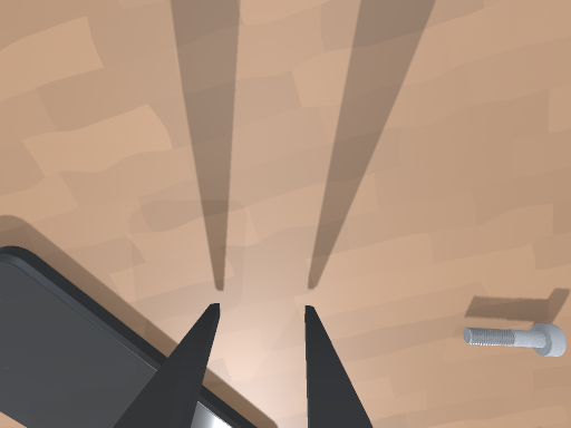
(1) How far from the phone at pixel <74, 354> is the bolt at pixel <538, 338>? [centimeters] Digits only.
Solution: 16.9
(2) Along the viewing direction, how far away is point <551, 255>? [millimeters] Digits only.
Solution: 129
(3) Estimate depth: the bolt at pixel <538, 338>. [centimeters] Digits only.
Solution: 13.4
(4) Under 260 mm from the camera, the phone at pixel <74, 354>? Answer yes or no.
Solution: Yes
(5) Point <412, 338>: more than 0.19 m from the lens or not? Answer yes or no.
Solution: No
